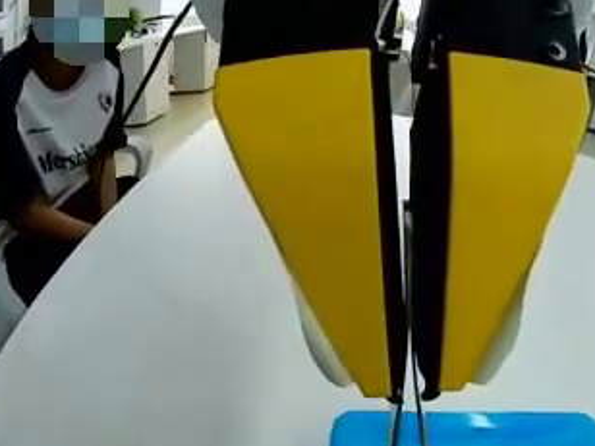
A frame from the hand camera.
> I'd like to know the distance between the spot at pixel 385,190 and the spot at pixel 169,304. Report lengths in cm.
Best guess: 26.5 cm.
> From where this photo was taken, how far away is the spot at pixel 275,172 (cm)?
Estimated at 5.2 cm.
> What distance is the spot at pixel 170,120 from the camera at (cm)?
Its depth is about 331.7 cm.
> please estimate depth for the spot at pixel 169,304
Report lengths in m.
0.288 m or so.
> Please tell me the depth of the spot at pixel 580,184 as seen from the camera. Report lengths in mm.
It's roughly 513 mm from the lens.
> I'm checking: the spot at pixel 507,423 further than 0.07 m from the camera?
yep
